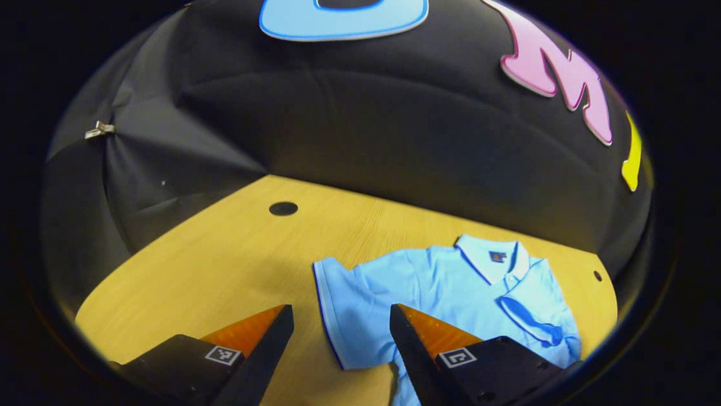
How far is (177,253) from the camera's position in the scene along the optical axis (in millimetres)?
199

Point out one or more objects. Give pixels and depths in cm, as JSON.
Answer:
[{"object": "wooden table", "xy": [223, 263], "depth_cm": 21.2}, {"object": "light blue polo shirt", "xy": [448, 289], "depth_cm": 23.3}]

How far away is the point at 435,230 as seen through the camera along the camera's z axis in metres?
0.350

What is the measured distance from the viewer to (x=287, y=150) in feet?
1.269

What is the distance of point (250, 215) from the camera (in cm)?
30.6

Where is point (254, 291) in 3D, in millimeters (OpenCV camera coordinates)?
(-116, 109, 188)

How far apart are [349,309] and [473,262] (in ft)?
0.700

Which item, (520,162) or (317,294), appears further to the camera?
(520,162)

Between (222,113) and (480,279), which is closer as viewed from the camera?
(480,279)

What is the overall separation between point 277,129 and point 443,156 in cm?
30.2

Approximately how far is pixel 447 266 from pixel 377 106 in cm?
29.0

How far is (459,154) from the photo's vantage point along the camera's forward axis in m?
0.306

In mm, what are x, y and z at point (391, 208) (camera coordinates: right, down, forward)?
(57, 12, 384)

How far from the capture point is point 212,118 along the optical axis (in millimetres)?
330

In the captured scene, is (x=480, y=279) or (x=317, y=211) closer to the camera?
(x=480, y=279)

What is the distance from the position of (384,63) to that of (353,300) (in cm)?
35.1

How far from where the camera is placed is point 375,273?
24.5 cm

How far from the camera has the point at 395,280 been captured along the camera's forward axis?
238 mm
